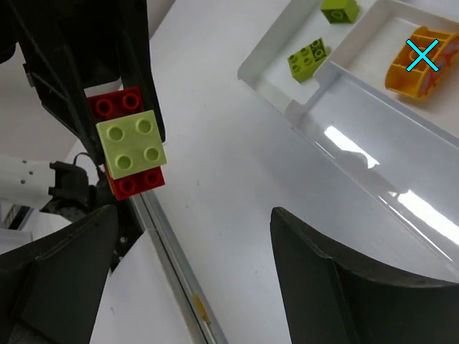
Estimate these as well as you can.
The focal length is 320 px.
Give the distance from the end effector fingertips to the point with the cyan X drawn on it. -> 27 cm
